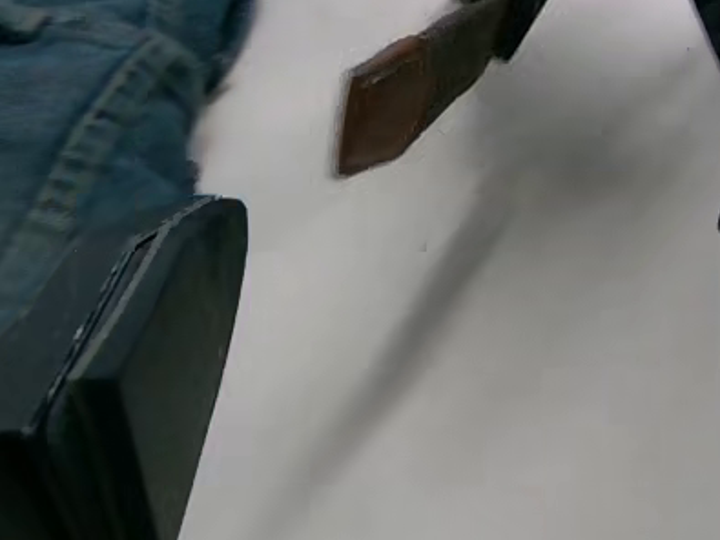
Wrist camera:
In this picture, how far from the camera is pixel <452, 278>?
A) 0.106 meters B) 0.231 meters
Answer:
B) 0.231 meters
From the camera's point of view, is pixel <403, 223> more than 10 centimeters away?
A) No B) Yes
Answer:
B) Yes
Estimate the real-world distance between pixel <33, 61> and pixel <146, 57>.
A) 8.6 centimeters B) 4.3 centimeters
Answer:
B) 4.3 centimeters
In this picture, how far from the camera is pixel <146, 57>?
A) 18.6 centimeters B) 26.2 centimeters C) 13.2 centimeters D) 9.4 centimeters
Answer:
B) 26.2 centimeters
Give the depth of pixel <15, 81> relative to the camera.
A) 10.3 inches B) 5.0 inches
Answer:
A) 10.3 inches
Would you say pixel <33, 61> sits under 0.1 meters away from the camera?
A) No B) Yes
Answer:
A) No
